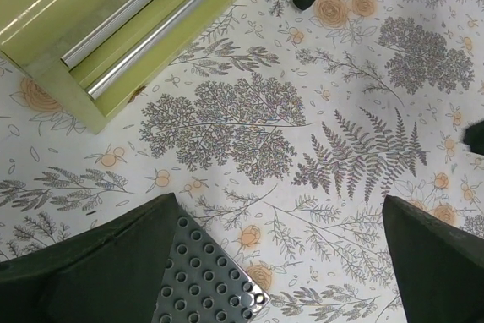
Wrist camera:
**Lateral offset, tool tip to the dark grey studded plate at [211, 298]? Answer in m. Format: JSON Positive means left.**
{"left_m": 0.060}

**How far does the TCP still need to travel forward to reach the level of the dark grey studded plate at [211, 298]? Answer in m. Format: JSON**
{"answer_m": 0.025}

